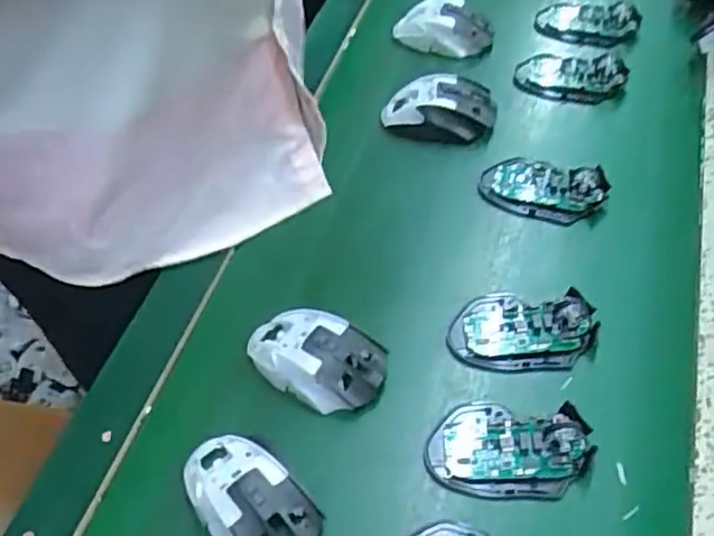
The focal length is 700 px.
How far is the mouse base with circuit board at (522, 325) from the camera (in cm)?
55.8
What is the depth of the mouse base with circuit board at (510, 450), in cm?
49.9
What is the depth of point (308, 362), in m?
0.524
